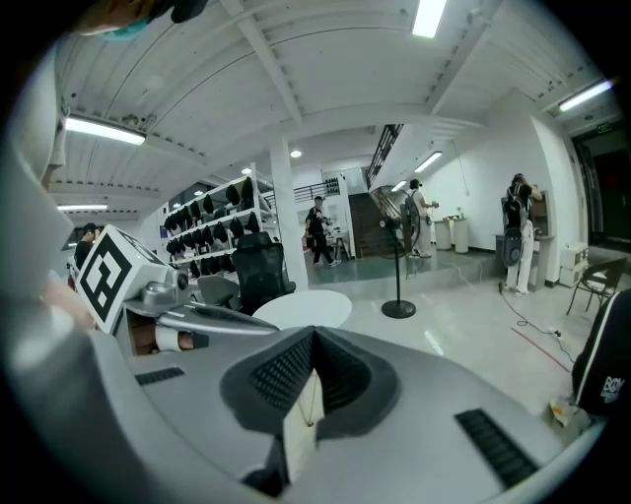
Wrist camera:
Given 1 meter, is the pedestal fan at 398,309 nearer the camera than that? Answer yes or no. No
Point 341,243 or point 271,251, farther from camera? Point 341,243
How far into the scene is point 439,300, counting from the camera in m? About 1.53 meters
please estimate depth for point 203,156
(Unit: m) About 2.04 meters
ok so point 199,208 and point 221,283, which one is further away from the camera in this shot Point 199,208
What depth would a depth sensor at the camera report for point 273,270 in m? About 1.37 meters
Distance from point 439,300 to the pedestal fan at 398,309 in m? About 0.60 meters
